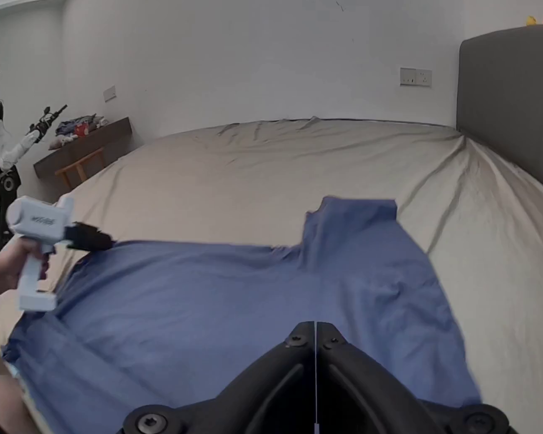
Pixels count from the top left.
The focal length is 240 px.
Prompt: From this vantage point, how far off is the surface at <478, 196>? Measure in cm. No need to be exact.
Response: 38 cm

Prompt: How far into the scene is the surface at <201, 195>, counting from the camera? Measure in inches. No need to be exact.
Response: 23 in

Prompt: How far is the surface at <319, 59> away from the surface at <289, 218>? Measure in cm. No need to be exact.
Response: 106 cm

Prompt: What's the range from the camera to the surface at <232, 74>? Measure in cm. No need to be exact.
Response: 123 cm

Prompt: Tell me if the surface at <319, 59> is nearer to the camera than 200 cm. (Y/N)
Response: Y

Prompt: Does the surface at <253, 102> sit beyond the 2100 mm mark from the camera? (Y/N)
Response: N

